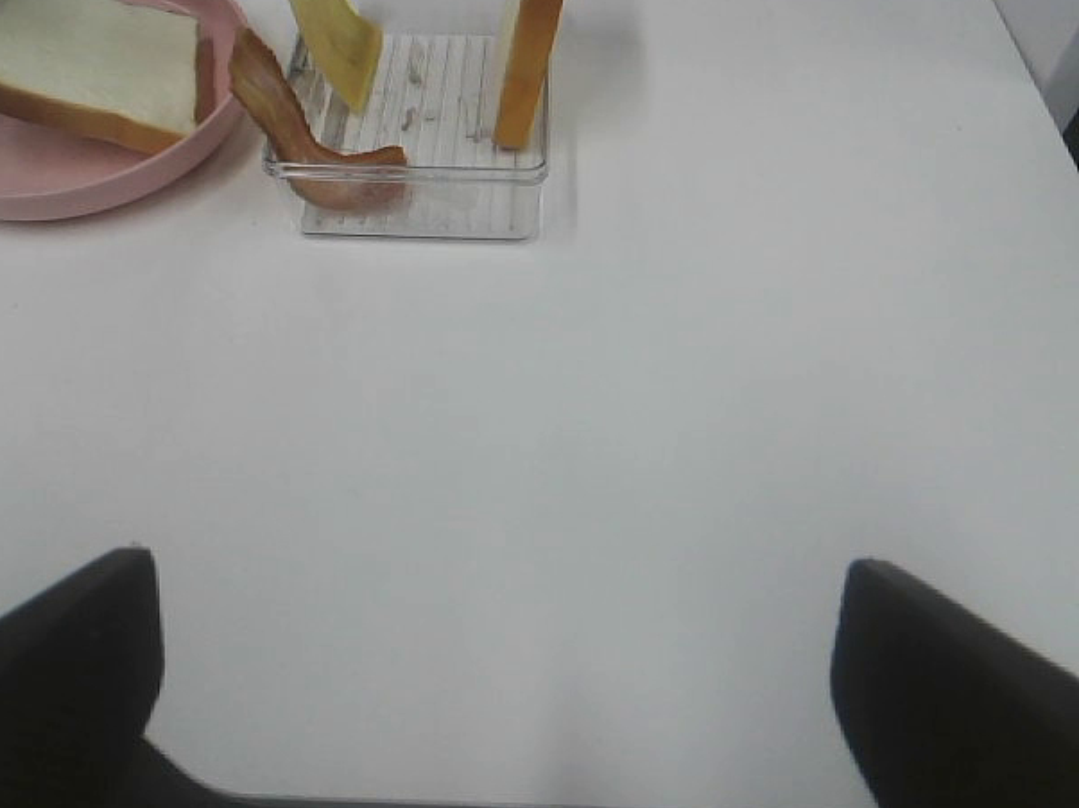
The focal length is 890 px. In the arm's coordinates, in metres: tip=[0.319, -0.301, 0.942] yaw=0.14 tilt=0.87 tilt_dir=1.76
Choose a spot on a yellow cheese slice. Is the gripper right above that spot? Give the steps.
Yellow cheese slice: pixel (345, 42)
Where the gripper would land: (526, 779)
Offset right in the picture ≈ -0.094 m
Offset up in the picture ≈ 0.378 m
Picture right, in the arm's axes = (cos(yaw), sin(yaw)) = (cos(0.14), sin(0.14)) = (0.990, 0.140)
Picture up, in the arm's axes = (-sin(yaw), cos(yaw)) = (-0.140, 0.990)
Move = offset right × picture right + offset up × picture up = -0.094 × (0.990, 0.140) + 0.378 × (-0.140, 0.990) = (-0.146, 0.361) m
New position = tip + move = (0.319, -0.301) + (-0.146, 0.361) = (0.173, 0.060) m
Length of the move = √((-0.146)² + 0.361²) = 0.389 m
Lined up (within 0.02 m)? 0.389 ≥ 0.02, so no
